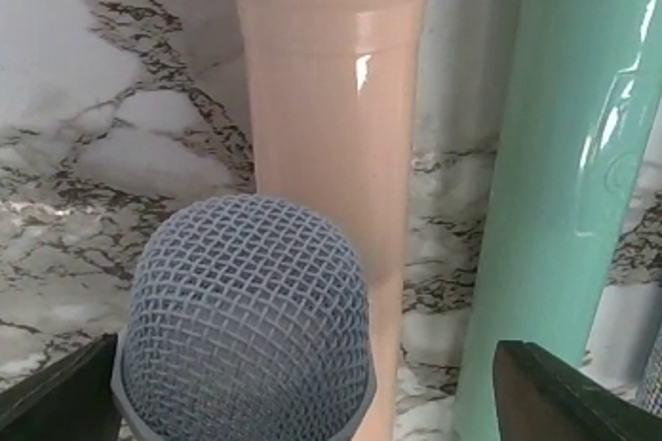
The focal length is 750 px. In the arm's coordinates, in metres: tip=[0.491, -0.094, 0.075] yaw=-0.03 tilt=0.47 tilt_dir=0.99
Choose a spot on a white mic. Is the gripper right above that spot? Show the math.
White mic: at (244, 343)
Where the gripper would land: (315, 359)
Offset right in the image ≈ -0.016 m
Offset up in the image ≈ 0.019 m
Image right, in the arm's axes = (cos(yaw), sin(yaw)) = (cos(-0.03), sin(-0.03)) = (1.000, -0.030)
Image up, in the arm's axes = (-sin(yaw), cos(yaw)) = (0.030, 1.000)
Move = offset right × image right + offset up × image up = -0.016 × (1.000, -0.030) + 0.019 × (0.030, 1.000) = (-0.015, 0.019) m
Target = tip + move = (0.491, -0.094) + (-0.015, 0.019) = (0.476, -0.075) m
Length of the move = √((-0.015)² + 0.019²) = 0.024 m
Lined up (within 0.02 m)? 0.024 ≥ 0.02, so no
